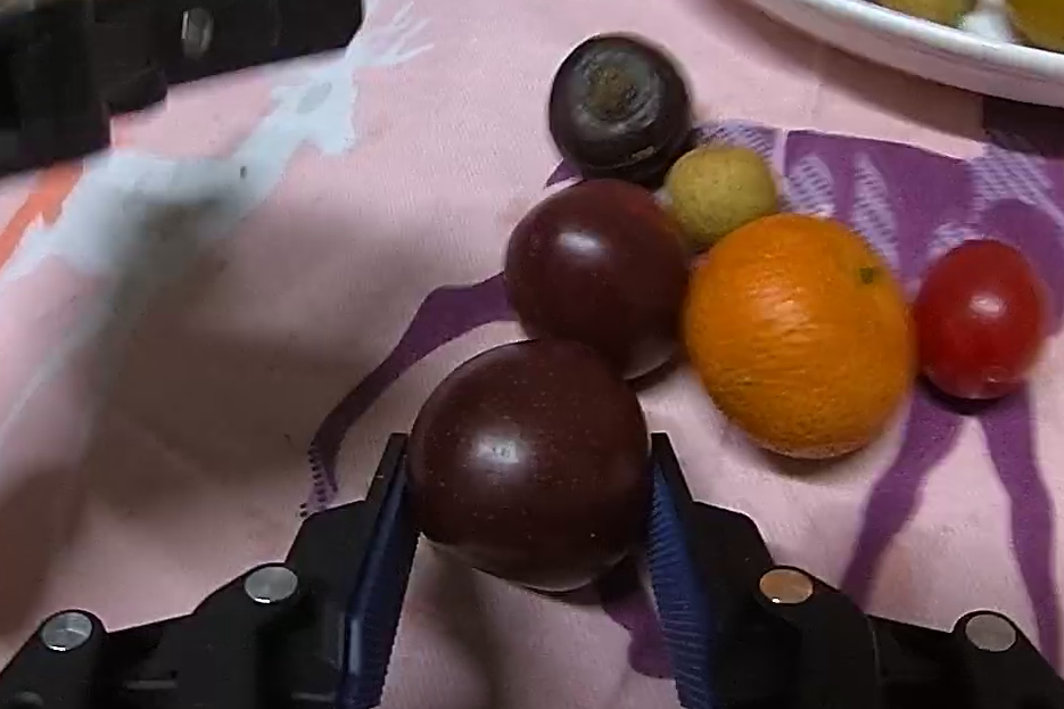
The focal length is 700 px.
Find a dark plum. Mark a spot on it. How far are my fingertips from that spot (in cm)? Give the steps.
Where the fingertips would meet: at (537, 469), depth ≈ 12.9 cm
Dark plum: at (528, 464), depth ≈ 10.1 cm
Forward = object depth - fingertip depth = 10.1 - 12.9 = -2.8 cm
Right of the fingertips ≈ -0.2 cm
Down from the fingertips ≈ -0.9 cm
Straight-line distance = sqrt(forward^2 + right^2 + down^2) = sqrt((-2.8)^2 + (-0.2)^2 + (-0.9)^2) = 2.9 cm
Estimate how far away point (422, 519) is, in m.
0.108
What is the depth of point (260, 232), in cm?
20.2
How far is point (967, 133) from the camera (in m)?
0.157
